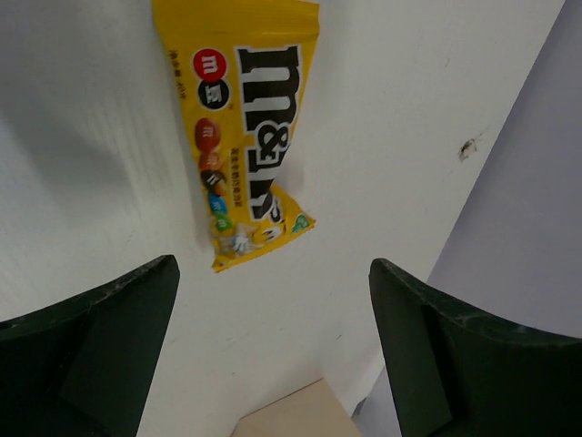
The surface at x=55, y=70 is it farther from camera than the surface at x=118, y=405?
Yep
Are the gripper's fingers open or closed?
Open, with a gap between them
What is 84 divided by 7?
84 divided by 7 is 12.
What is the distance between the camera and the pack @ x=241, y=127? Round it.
Approximately 15cm
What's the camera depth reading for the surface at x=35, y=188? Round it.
Approximately 14cm
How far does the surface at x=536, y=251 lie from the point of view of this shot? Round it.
Approximately 38cm
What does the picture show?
A yellow-brown M&M's candy packet lies on a pale surface between two dark gripper fingers, with part of a tan, box-like object at the bottom edge.
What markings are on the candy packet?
It has a large M&M's logo, smaller Chinese-style characters and pictures of colourful round candies.
